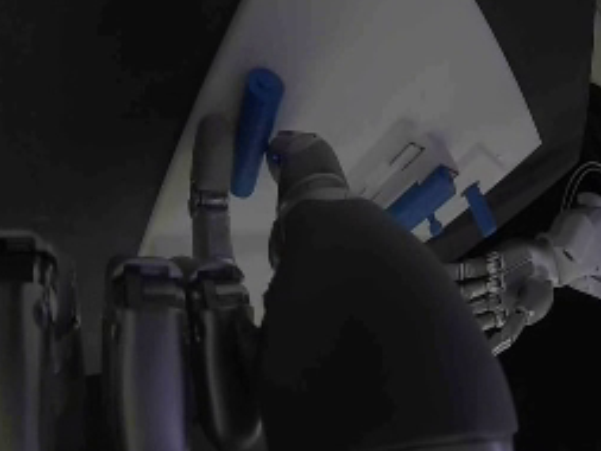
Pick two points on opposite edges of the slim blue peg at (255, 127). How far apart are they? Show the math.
Real size ~ 5.0 cm
Edges: (241, 198), (267, 70)
Apparent size = sqrt((267 - 241)**2 + (198 - 70)**2) = 131 px
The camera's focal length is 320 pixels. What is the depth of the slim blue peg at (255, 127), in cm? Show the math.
Distance = focal length * real size / apparent size = 320 * 5.0 / 131 = 12.2 cm
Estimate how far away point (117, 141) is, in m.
0.125
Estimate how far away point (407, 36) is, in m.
0.122
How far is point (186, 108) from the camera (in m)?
0.124
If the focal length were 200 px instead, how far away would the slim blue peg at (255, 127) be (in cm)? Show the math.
Distance = focal length * real size / apparent size = 200 * 5.0 / 131 = 7.6 cm
